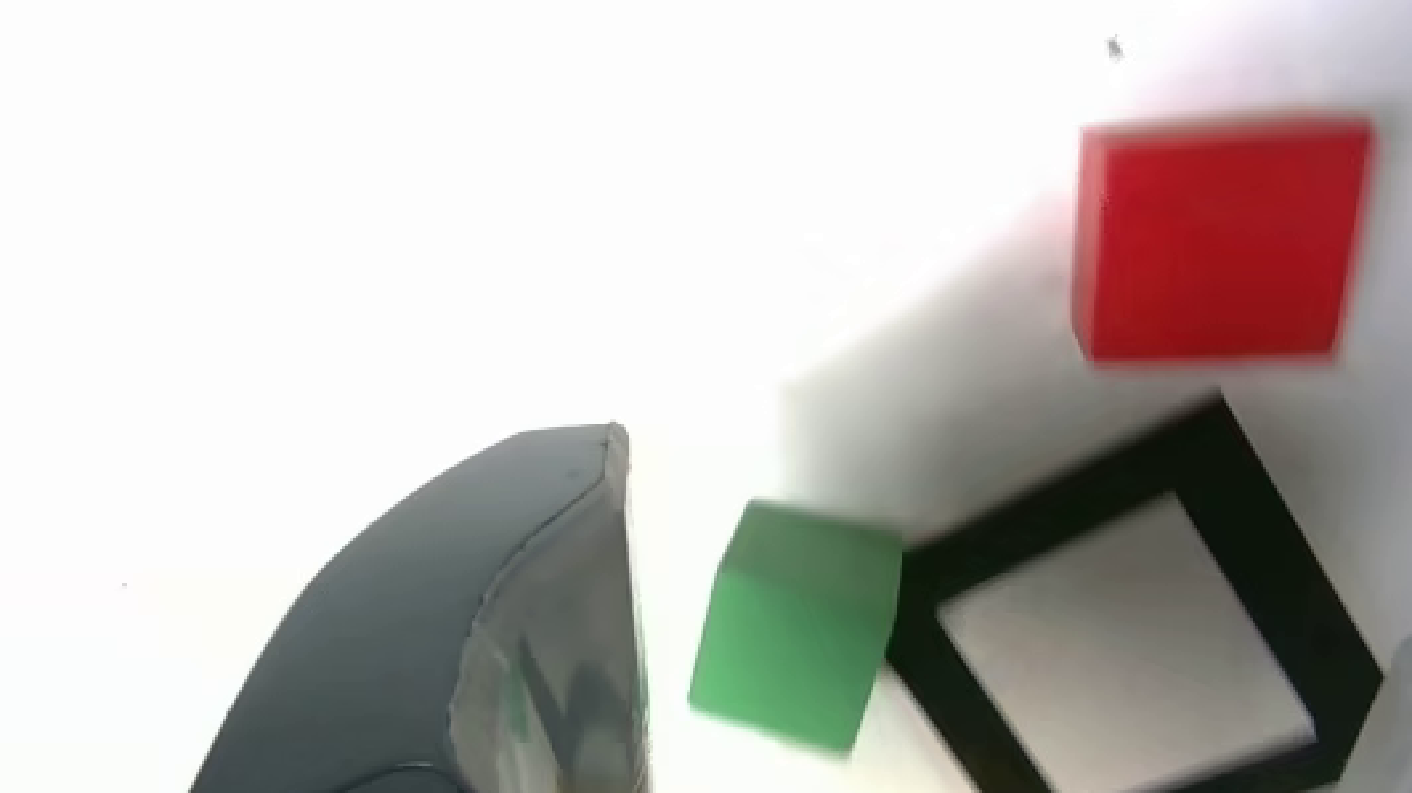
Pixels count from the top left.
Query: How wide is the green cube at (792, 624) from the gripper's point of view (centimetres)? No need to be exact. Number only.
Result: 4
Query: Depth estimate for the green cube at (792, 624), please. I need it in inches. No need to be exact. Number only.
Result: 9
